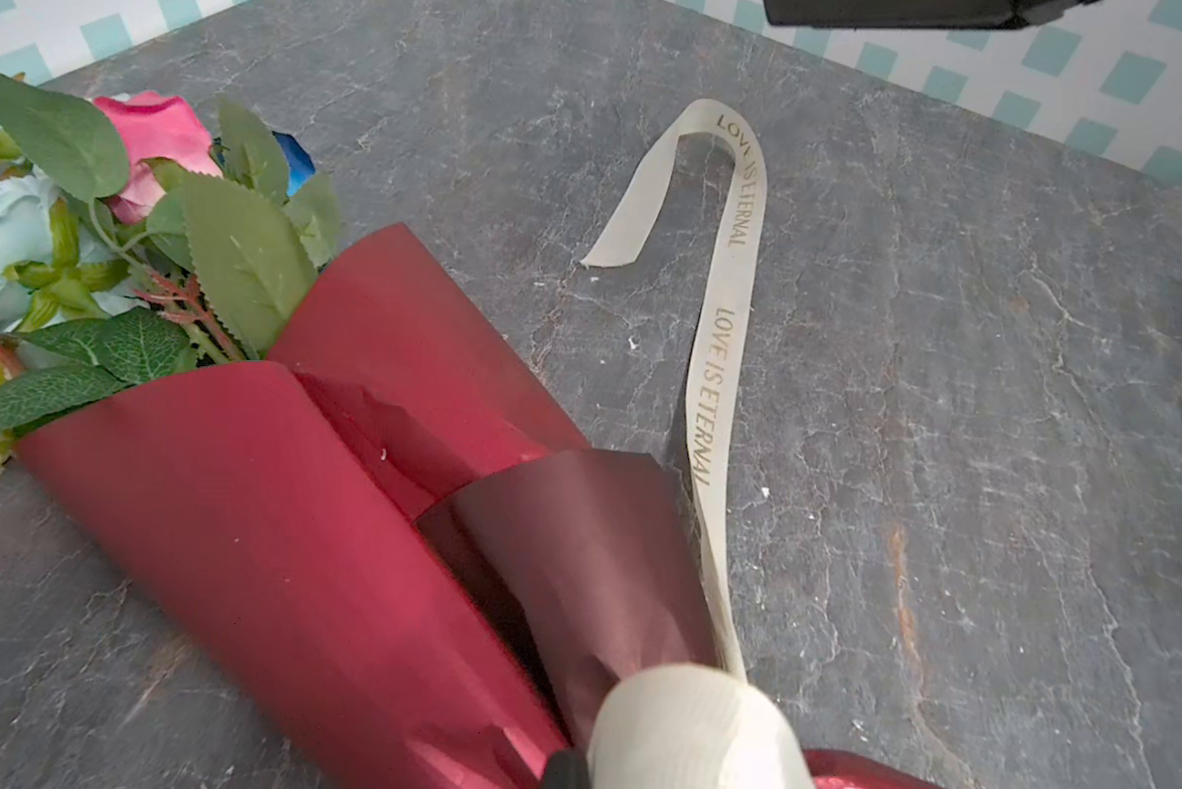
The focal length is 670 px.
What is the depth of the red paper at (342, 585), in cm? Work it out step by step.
Real size ≈ 6.6 cm
Endpoints: (240, 686), (408, 521)
Size in pixels = sqrt((408 - 240)^2 + (686 - 521)^2) = 235 px
Distance = focal length * real size / size in pixels = 670 * 6.6 / 235 = 18.8 cm
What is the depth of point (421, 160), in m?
0.407
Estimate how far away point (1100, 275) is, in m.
0.411
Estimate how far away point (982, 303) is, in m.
0.383
